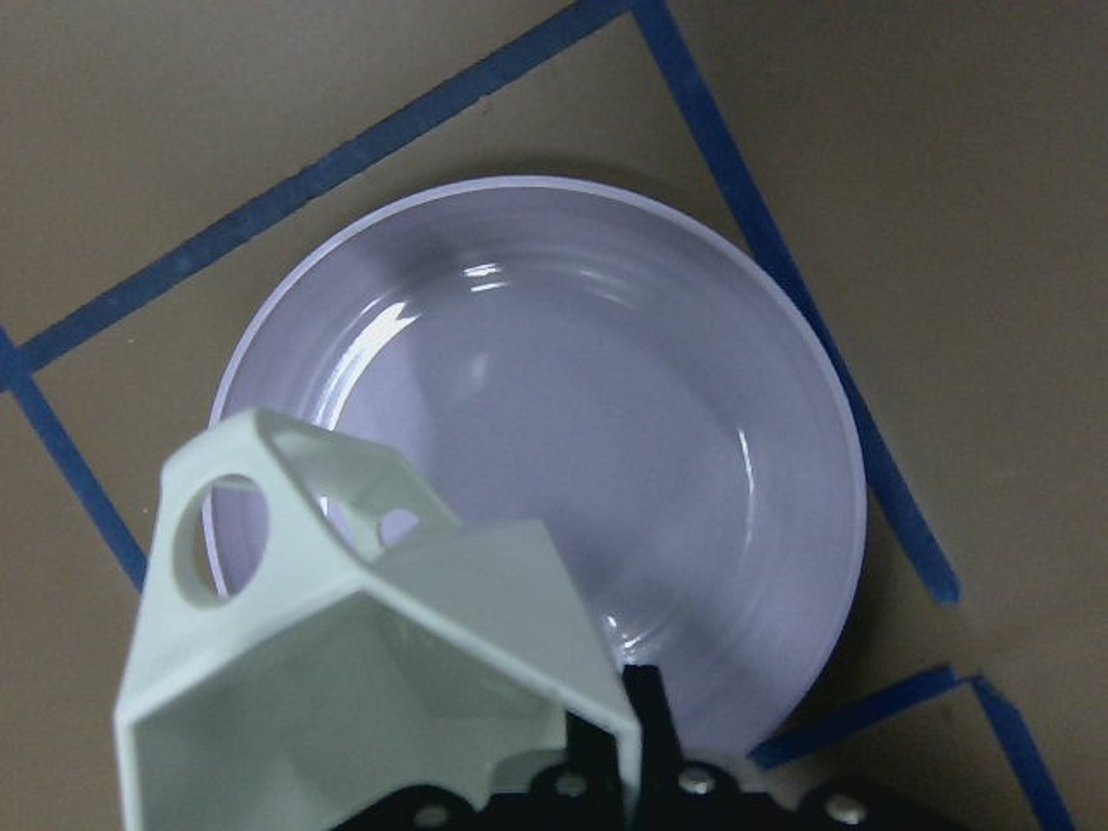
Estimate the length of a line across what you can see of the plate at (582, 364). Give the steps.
Real size ≈ 18.3 cm
Opposite edges: (335, 237), (850, 594)
Apparent size = √((850 − 335)² + (594 − 237)²) = 627 px
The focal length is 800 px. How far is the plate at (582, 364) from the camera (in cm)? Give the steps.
Depth = focal length × real size ÷ apparent size = 800 × 18.3 ÷ 627 = 23.3 cm
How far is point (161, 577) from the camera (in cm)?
15.2
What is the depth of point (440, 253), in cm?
24.2
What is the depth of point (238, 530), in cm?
25.1
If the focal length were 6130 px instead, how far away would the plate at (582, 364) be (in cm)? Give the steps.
Depth = focal length × real size ÷ apparent size = 6130 × 18.3 ÷ 627 = 178.9 cm
